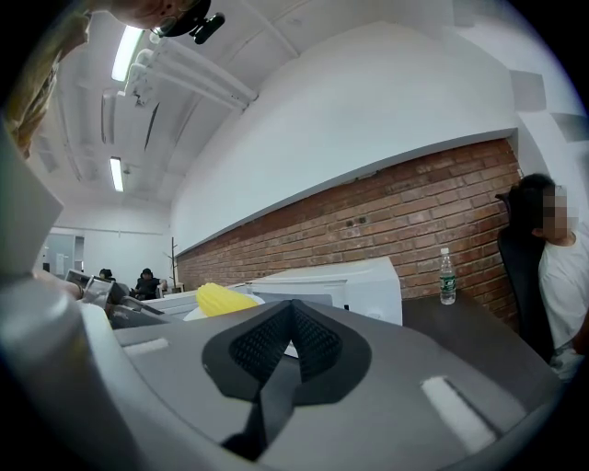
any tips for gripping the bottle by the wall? grip it gently around the middle and keep it upright so the plastic doesn't get crushed.
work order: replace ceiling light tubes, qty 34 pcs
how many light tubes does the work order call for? 34 pcs
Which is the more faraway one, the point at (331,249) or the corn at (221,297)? the point at (331,249)
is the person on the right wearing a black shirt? no, the shirt is white
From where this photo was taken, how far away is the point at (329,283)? approx. 11.3 inches
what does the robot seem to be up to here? it looks like the gripper is reaching toward the items on the table, maybe to pick one up.
